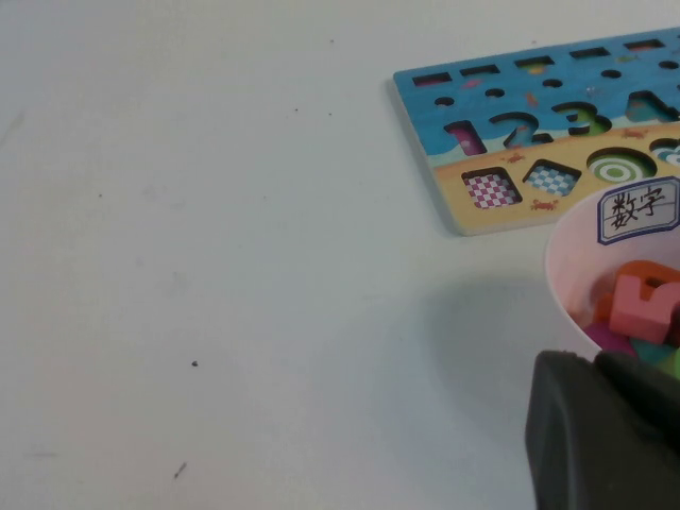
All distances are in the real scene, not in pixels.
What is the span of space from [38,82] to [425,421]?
427mm

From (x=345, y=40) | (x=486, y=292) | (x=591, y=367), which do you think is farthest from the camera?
(x=345, y=40)

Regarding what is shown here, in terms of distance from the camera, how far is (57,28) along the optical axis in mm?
598

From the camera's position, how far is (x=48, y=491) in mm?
235

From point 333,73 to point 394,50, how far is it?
57 millimetres

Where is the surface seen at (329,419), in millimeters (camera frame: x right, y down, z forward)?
(-5, 60, 247)

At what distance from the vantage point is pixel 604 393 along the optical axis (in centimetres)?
9.4

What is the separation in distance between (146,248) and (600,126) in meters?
0.266

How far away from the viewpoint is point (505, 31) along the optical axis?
0.504m

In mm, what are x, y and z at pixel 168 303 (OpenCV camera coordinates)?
(-81, 20, 303)

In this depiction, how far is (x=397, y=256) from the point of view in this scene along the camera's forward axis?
31.4cm

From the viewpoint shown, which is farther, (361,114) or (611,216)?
(361,114)

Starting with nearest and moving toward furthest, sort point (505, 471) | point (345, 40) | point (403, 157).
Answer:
point (505, 471), point (403, 157), point (345, 40)

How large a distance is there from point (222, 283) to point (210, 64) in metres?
0.261

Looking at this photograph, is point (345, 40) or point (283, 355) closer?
point (283, 355)

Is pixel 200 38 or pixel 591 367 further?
pixel 200 38

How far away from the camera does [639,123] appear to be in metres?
0.375

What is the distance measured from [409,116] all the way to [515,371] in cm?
20.6

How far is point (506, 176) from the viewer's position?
351mm

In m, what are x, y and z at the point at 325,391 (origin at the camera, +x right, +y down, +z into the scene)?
(-0.006, 0.052, 0.257)

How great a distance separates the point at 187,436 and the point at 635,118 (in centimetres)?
30.7

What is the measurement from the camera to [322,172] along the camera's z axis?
377 millimetres

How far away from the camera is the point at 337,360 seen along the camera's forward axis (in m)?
0.269
